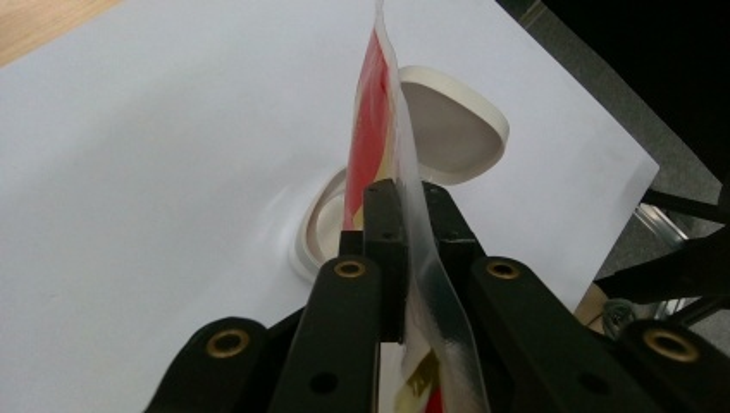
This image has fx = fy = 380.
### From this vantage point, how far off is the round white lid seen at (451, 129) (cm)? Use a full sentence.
The camera sees the round white lid seen at (451, 129) at a depth of 19.2 centimeters.

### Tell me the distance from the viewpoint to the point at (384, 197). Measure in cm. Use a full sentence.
In camera coordinates, the point at (384, 197) has a depth of 10.6 centimeters.

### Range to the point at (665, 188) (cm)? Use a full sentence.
The point at (665, 188) has a depth from the camera of 123.8 centimeters.

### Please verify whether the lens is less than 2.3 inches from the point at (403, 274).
No.

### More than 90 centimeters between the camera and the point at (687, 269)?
No.

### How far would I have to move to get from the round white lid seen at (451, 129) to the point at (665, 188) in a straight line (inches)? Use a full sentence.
The point at (665, 188) lies at a distance from the round white lid seen at (451, 129) of about 55.8 inches.

